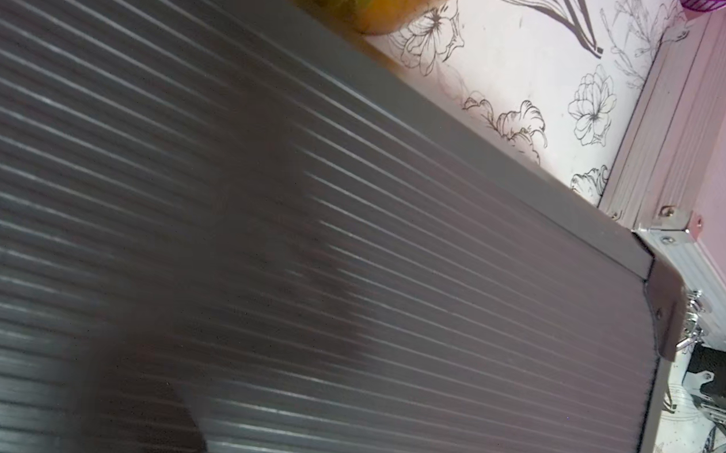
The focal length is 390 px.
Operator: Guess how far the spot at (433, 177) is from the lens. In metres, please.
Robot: 0.132 m
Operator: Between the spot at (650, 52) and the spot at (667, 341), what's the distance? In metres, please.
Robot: 0.289 m
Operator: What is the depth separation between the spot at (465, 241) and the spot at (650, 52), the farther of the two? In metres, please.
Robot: 0.253 m
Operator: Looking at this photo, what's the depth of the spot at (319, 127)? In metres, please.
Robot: 0.108 m
